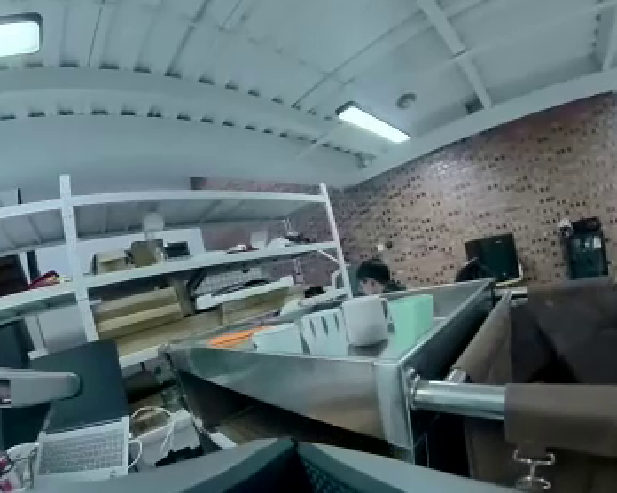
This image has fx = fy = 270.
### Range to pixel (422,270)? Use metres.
3.569 metres

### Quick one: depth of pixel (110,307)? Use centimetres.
109.5 centimetres

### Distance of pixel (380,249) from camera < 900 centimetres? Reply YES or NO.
YES

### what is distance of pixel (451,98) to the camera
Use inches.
116.6 inches

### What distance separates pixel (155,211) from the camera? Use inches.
60.7 inches

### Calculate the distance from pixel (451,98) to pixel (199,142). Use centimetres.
287.1 centimetres

